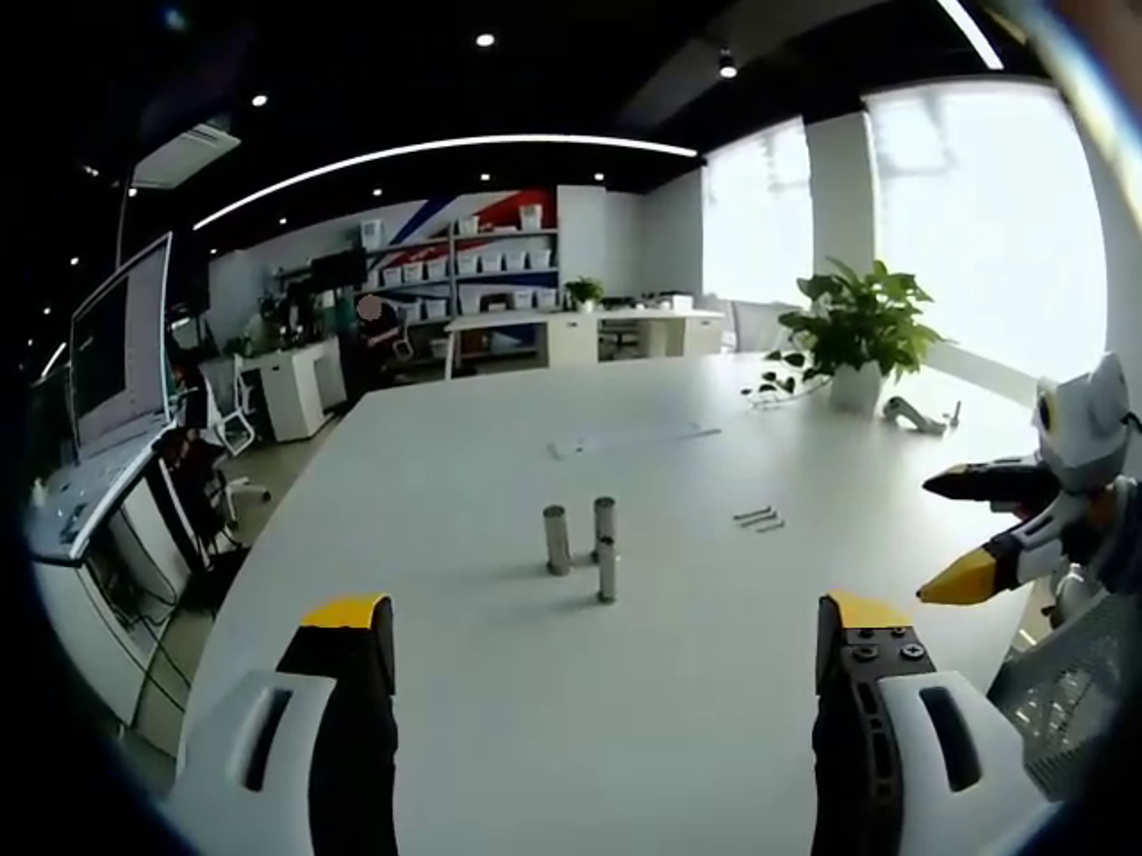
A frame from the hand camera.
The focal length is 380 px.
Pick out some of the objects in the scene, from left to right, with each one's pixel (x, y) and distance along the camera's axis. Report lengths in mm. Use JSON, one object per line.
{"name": "white desk", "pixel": [300, 386], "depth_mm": 2489}
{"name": "white storage bin", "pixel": [413, 273], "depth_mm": 4391}
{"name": "white storage bin", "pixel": [434, 309], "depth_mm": 4626}
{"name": "white storage bin", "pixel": [466, 263], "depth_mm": 4549}
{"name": "white storage bin", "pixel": [530, 216], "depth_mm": 4615}
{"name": "white desk", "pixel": [534, 716], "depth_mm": 197}
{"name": "white storage bin", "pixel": [539, 259], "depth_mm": 4863}
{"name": "silver metal cylinder", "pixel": [554, 518], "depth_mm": 310}
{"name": "white desk", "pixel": [564, 337], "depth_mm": 2943}
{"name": "green potted plant", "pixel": [584, 293], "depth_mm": 3254}
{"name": "silver metal cylinder", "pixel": [604, 507], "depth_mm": 323}
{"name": "silver metal cylinder", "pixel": [607, 555], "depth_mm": 305}
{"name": "green potted plant", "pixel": [857, 330], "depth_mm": 660}

